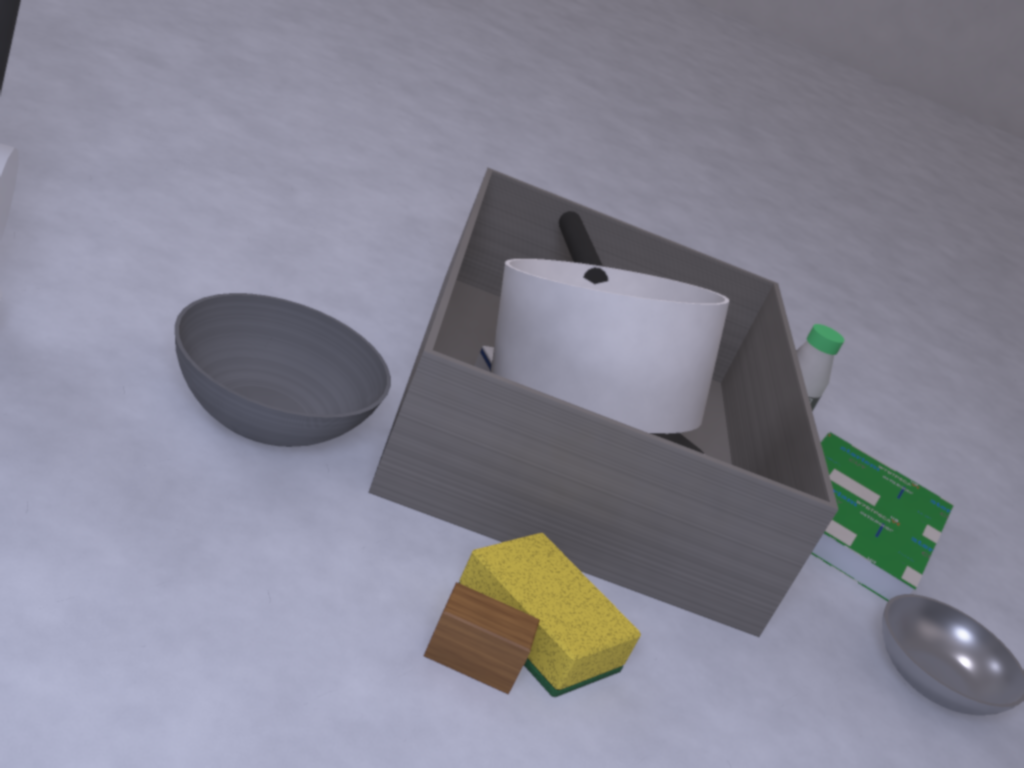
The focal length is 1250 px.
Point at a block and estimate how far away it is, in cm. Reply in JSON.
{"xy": [482, 638], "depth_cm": 73.5}
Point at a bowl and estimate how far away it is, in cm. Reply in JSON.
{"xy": [951, 656], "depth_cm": 96.1}
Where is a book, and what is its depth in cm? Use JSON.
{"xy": [878, 522], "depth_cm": 107.0}
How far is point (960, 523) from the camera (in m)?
1.18
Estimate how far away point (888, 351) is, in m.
1.52
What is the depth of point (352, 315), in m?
1.09
